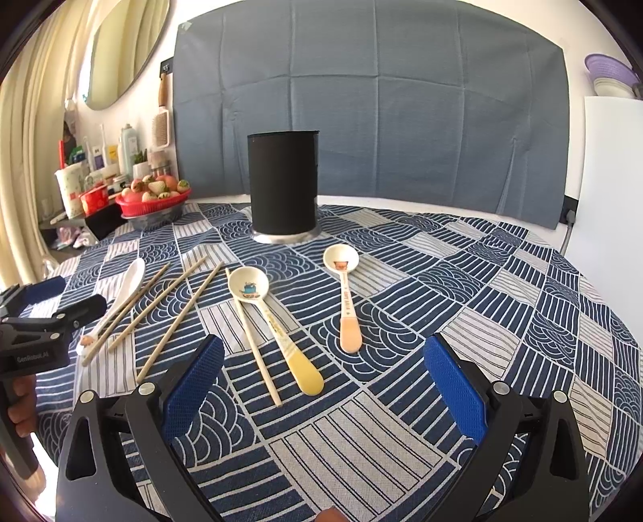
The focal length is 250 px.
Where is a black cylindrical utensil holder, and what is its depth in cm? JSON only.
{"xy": [282, 160], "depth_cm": 30.8}
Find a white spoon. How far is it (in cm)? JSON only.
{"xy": [248, 283], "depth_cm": 25.4}
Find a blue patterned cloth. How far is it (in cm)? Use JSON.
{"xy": [376, 448], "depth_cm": 11.3}
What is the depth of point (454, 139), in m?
0.467
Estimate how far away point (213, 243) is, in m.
0.357
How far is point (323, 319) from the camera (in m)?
0.218
